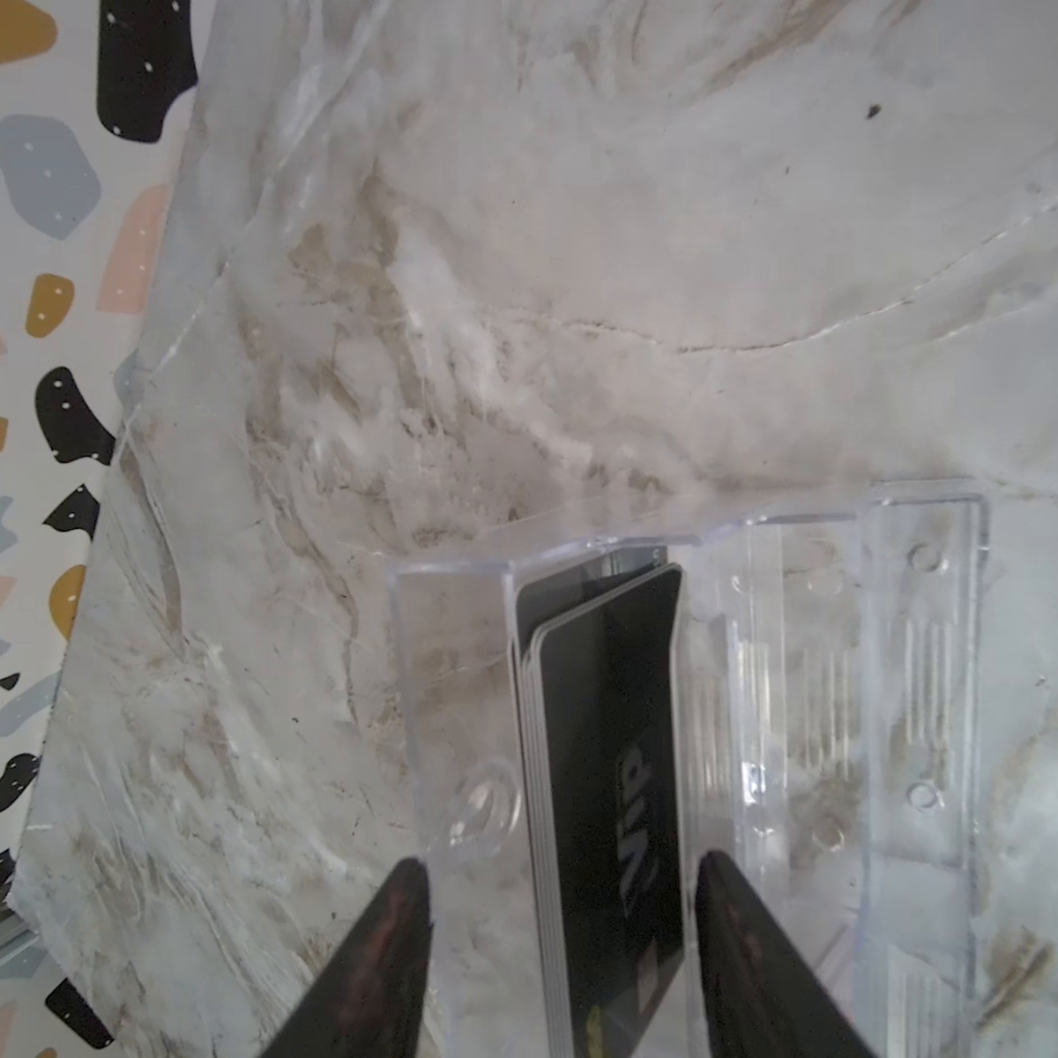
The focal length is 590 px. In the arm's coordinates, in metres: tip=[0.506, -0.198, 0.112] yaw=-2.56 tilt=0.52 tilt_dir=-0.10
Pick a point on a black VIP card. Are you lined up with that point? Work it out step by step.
Black VIP card: pixel (599, 853)
Where the gripper would land: (562, 887)
Gap right in the image ≈ 0.004 m
Gap up in the image ≈ 0.003 m
Image right, in the arm's axes = (cos(yaw), sin(yaw)) = (cos(-2.56), sin(-2.56)) = (-0.836, -0.549)
Image up, in the arm's axes = (-sin(yaw), cos(yaw)) = (0.549, -0.836)
Move = gap right × image right + gap up × image up = 0.004 × (-0.836, -0.549) + 0.003 × (0.549, -0.836) = (-0.002, -0.005) m
Target = tip + move = (0.506, -0.198) + (-0.002, -0.005) = (0.504, -0.203) m
Distance to move = √((-0.002)² + (-0.005)²) = 0.005 m
Lined up (within 0.02 m)? 0.005 < 0.02, so yes
